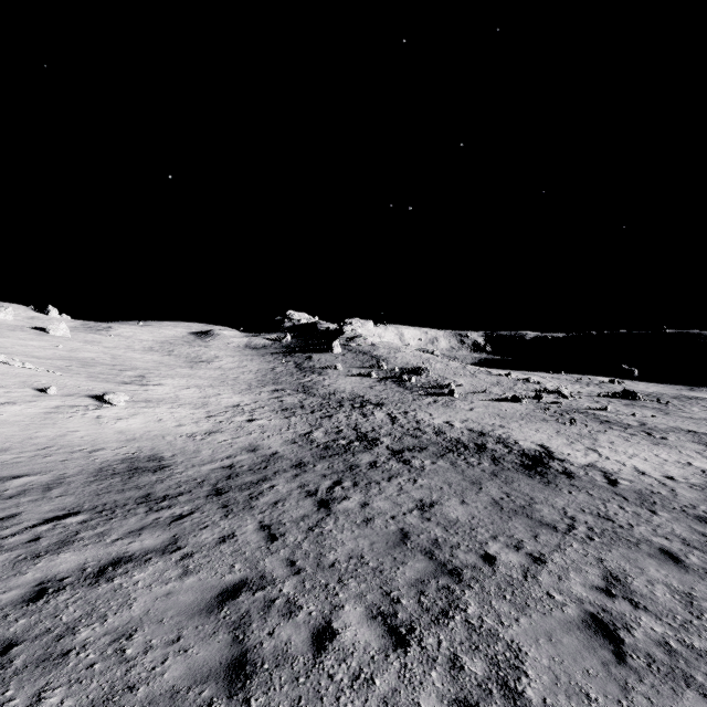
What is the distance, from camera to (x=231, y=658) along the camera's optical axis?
4492mm

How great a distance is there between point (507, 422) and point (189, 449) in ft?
79.0

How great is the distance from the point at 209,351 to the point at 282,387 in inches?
1569

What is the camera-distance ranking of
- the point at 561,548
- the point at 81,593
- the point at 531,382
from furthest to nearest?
the point at 531,382 → the point at 561,548 → the point at 81,593

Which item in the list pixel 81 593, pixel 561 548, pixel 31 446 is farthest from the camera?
pixel 31 446

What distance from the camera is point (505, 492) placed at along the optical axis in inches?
484

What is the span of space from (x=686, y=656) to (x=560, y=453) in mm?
16207

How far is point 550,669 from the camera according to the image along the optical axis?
4.48m

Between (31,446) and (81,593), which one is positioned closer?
(81,593)

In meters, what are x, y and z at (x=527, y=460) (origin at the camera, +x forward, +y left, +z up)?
(17.59, -8.66, -5.31)

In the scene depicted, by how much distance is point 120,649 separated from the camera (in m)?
4.62

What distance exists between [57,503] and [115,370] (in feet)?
120

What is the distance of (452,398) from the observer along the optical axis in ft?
140

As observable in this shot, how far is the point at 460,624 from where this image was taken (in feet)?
17.4

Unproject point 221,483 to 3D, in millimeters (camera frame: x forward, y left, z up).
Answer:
(12789, 4776, -4696)

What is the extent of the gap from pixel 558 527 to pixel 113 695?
9682 mm

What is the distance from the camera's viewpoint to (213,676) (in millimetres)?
4203

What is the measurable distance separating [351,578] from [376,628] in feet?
4.69

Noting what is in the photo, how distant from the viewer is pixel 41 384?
24.1 m

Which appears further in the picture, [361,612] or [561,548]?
[561,548]

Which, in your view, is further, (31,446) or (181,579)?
(31,446)

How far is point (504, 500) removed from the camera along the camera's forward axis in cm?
1133

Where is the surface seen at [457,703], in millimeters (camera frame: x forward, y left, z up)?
(3955, -1168, -3912)
